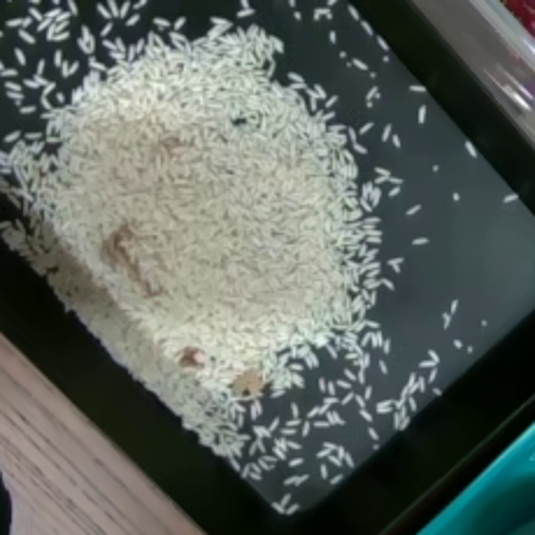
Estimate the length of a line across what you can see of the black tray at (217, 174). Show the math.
Actual size ≈ 20.4 cm
Edge pixels: (21, 348), (409, 4)
Apparent size = √((409 − 21)² + (348 − 4)²) = 519 px
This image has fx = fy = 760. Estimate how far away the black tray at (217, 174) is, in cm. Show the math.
Distance = focal length × actual size / apparent size = 760 × 20.4 / 519 = 29.9 cm
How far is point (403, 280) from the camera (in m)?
0.32
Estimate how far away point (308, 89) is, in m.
0.31
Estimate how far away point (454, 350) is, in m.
0.33
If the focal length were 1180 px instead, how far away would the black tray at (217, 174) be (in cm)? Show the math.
Distance = focal length × actual size / apparent size = 1180 × 20.4 / 519 = 46.4 cm
